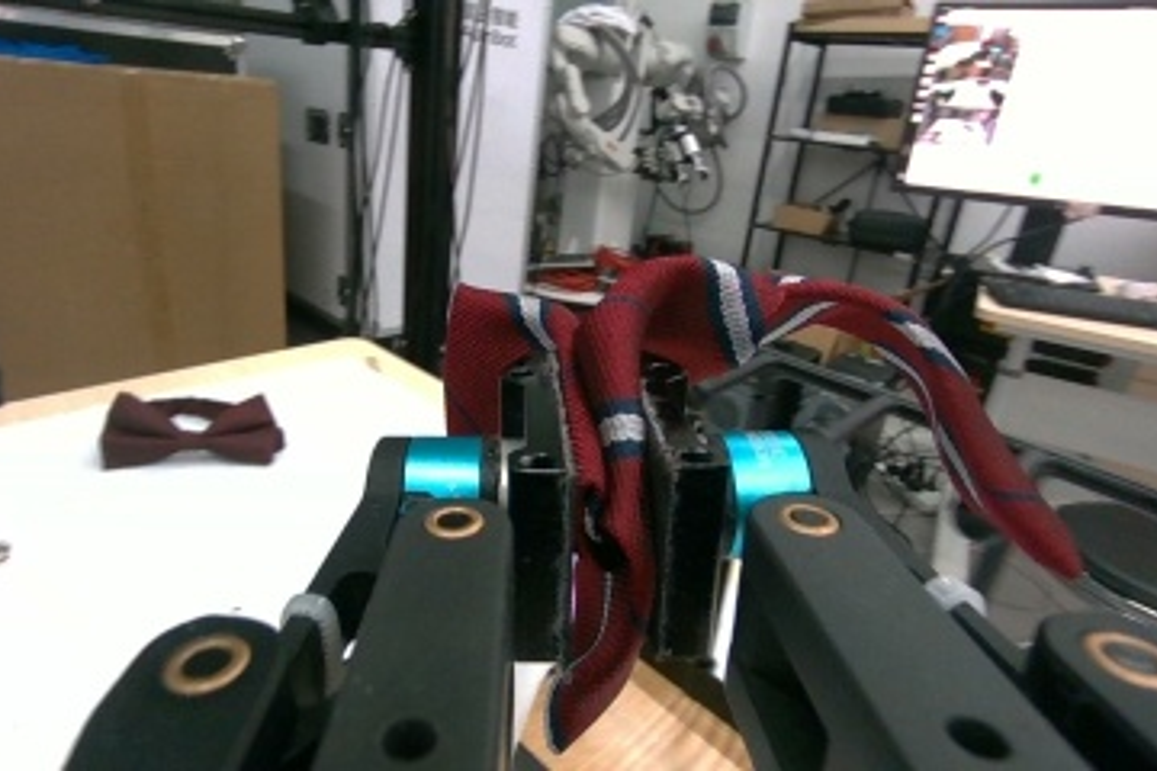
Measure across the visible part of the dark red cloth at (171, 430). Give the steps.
Real size ≈ 12.4 cm
Edges: (104, 430), (281, 430)
Size in the image = 281 - 104 = 177 px
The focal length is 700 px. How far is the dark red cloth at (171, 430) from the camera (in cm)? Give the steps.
Depth = focal length * real size / size in the image = 700 * 12.4 / 177 = 49.0 cm
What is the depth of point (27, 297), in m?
1.692
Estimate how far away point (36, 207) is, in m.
1.644
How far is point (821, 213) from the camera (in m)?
2.784
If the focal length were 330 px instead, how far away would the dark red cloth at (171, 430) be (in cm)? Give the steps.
Depth = focal length * real size / size in the image = 330 * 12.4 / 177 = 23.1 cm
